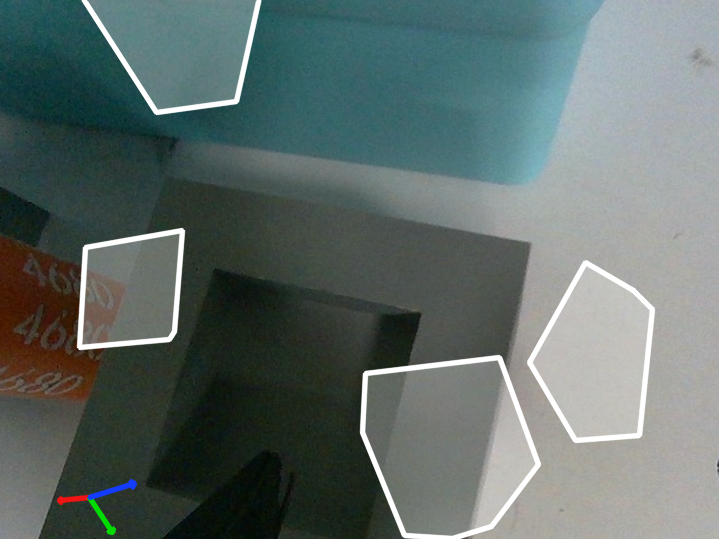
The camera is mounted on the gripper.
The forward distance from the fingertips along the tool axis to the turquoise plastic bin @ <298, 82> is 96mm.
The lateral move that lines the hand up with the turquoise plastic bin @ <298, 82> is 48mm left.
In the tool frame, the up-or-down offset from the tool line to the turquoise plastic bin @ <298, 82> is 54mm up.
